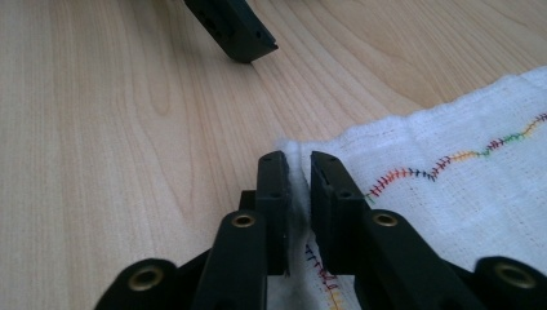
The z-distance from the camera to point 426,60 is 15.7 centimetres.
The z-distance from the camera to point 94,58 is 13.8 centimetres.
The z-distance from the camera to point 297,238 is 8.7 centimetres.
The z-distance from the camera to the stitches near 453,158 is 10.8 centimetres.
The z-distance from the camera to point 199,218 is 10.6 centimetres.
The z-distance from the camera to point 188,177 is 11.3 centimetres.
